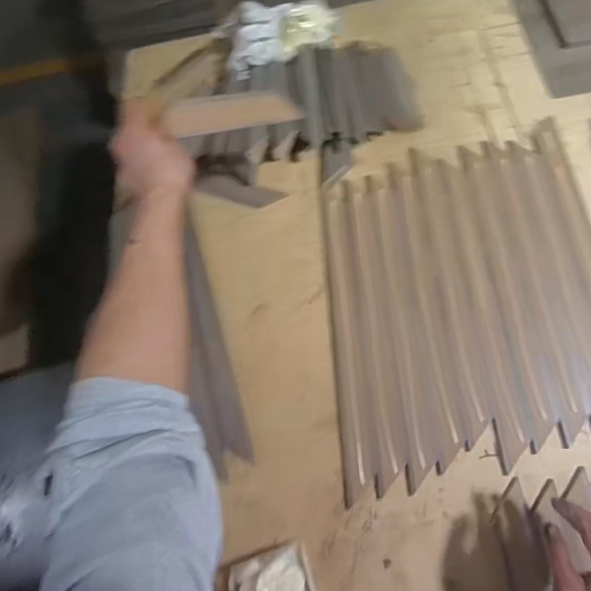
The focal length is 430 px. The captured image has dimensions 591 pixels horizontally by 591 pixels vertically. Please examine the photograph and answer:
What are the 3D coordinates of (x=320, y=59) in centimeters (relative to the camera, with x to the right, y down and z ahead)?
(5.0, -46.0, 79.6)

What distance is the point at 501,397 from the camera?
0.63 metres

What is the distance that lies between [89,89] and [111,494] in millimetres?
2006

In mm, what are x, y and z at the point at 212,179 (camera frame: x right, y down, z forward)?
(-154, -223, 817)

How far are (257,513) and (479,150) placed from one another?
0.71 meters

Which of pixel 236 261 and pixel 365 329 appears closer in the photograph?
pixel 365 329

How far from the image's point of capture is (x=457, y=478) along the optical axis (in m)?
0.62

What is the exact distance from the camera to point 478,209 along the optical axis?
72.1 cm

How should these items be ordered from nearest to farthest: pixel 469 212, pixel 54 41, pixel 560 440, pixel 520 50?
pixel 560 440, pixel 469 212, pixel 520 50, pixel 54 41

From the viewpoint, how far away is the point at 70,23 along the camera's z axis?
5.663ft

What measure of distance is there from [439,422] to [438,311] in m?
0.17

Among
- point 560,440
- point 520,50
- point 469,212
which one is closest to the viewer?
point 560,440

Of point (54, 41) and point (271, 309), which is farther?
point (54, 41)

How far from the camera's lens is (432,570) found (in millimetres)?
607

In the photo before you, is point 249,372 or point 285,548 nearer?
point 285,548

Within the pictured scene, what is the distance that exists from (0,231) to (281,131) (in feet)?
4.31

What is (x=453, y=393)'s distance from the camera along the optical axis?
2.119 ft

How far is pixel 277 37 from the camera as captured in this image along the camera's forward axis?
85.3 cm

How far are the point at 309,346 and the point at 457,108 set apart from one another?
1.820 ft

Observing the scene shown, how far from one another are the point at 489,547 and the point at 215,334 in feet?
1.66

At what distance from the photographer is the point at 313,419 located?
27.22 inches

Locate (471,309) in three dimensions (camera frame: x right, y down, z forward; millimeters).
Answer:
(285, 22, 672)

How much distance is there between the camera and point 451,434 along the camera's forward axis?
0.63 metres
